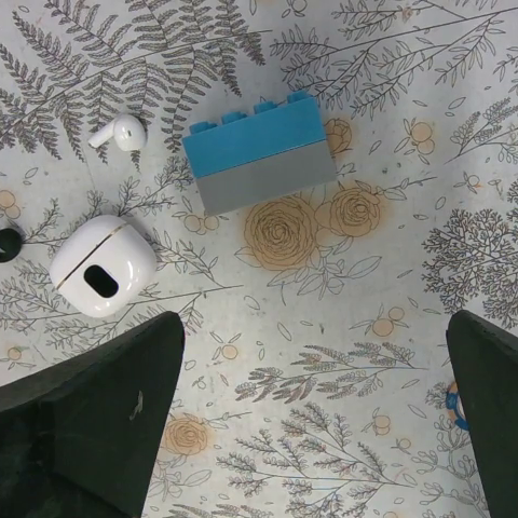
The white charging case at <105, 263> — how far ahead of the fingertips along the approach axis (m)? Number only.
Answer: 0.070
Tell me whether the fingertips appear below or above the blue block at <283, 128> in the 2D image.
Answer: Below.
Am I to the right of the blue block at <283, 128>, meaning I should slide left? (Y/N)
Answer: Y.
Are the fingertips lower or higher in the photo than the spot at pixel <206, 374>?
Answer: Higher.
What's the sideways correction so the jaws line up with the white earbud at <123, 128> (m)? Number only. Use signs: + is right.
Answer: -0.099
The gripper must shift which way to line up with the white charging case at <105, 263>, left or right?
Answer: left
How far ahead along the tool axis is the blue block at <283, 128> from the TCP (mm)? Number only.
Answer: 98
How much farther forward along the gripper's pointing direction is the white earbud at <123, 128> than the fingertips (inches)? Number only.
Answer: 4.9
